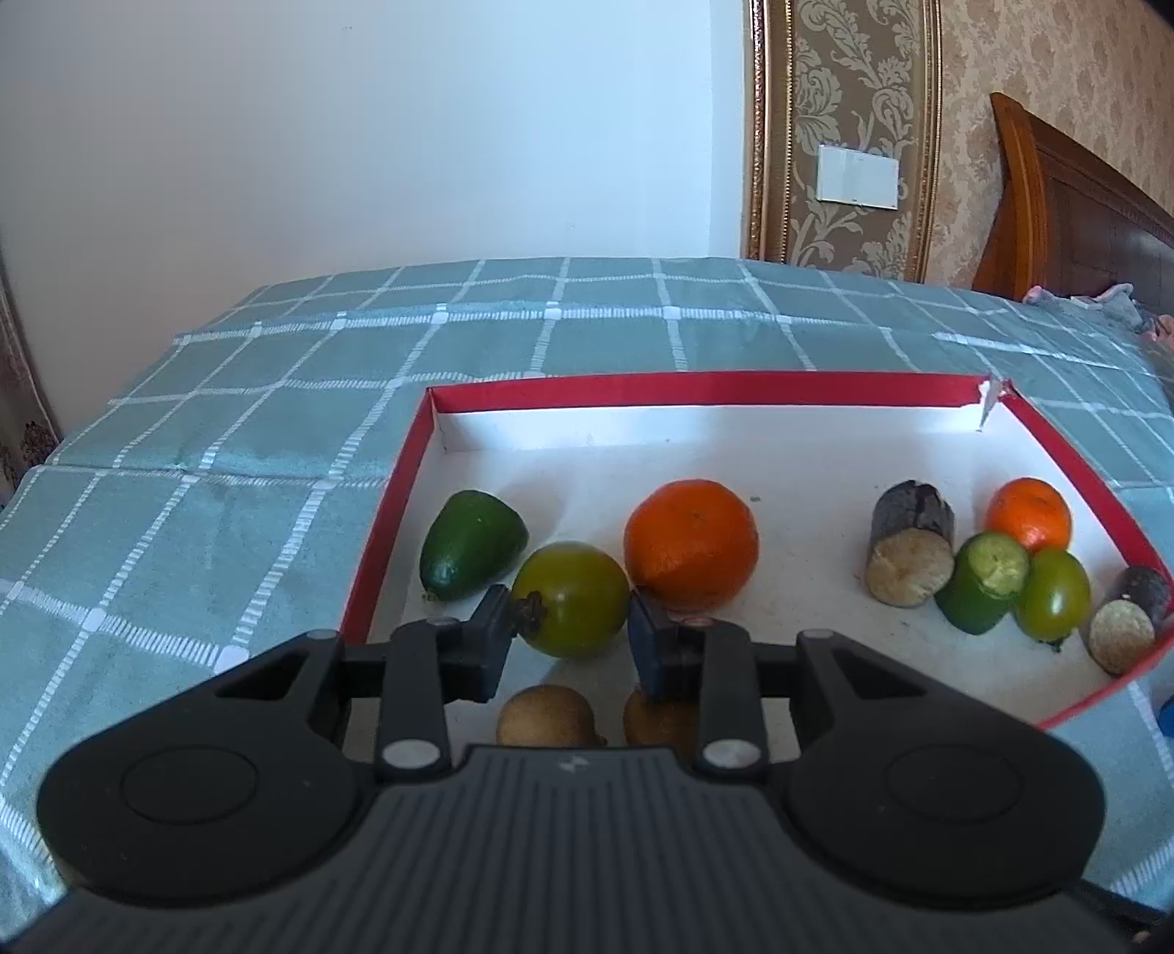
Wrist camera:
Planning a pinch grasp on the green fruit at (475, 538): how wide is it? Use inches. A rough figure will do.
1 in

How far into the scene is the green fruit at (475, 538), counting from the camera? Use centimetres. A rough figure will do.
17 cm

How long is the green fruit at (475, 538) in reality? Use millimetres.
40 mm

